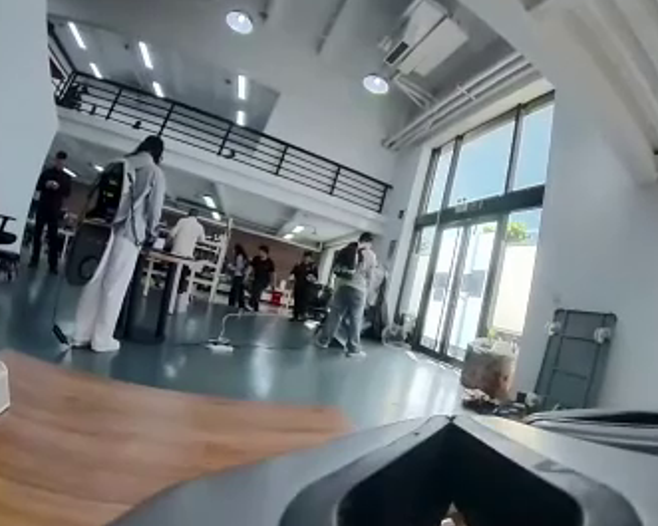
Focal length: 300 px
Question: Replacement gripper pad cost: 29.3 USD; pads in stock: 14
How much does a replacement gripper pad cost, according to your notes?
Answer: A replacement gripper pad costs 29.3 USD.

Question: How far does the railing at (231,135) sit from pixel (589,284) in feet? Leave out the unit.
Answer: 23.9

Question: How far from pixel (621,229) is pixel (505,257) in feet? Leave out the unit.
Answer: 6.2

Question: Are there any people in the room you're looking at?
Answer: Yes, several people are standing in the room.

Question: So how far away from us is pixel (621,229) in this picture in feet? Leave out the unit.
Answer: 6.1

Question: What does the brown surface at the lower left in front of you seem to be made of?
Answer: It seems to be made of wood.

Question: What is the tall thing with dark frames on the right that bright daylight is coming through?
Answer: Glass doors and windows

